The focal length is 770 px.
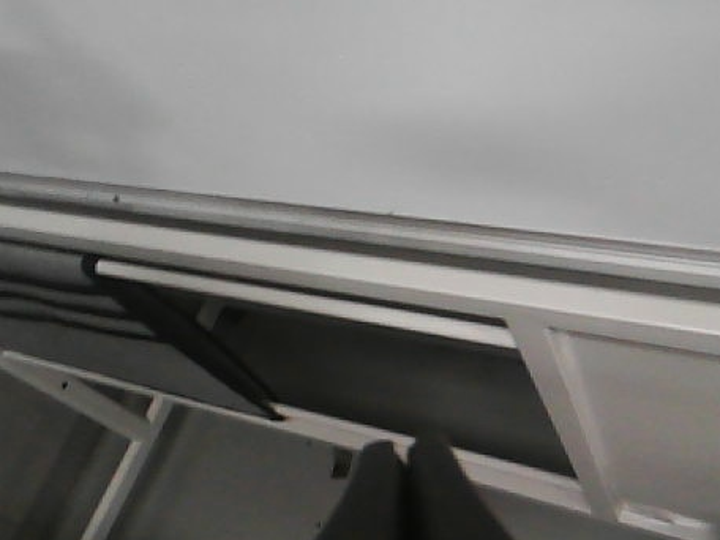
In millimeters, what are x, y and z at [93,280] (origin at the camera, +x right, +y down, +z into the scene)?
(-180, 7, 540)

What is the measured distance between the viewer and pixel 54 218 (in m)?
0.471

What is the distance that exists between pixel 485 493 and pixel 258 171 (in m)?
0.915

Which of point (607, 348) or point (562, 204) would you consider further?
point (607, 348)

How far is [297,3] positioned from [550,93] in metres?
0.076

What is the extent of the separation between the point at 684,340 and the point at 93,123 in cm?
25.9

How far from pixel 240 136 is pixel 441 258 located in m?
0.107

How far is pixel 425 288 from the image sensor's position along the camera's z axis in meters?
0.352

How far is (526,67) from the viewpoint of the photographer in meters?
0.213

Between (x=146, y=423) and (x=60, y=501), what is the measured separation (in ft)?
0.681

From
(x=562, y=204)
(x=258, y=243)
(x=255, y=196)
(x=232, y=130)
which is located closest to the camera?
(x=562, y=204)

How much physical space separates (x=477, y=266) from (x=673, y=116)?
14.4 centimetres

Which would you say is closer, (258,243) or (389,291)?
(389,291)

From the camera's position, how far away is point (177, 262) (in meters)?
0.444

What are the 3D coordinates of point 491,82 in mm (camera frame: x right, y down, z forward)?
(38, -54, 223)

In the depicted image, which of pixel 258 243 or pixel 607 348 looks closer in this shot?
pixel 607 348

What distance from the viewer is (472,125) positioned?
0.242 metres

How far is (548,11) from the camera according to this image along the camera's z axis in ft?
0.634

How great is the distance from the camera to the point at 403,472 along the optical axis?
0.326 ft

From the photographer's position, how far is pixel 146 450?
4.276ft

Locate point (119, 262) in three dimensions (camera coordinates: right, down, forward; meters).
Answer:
(-0.155, -0.004, 0.514)

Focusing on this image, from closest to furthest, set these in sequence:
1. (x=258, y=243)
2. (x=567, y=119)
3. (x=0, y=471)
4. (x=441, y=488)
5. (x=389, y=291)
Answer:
(x=441, y=488)
(x=567, y=119)
(x=389, y=291)
(x=258, y=243)
(x=0, y=471)

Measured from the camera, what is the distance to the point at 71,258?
0.529 meters
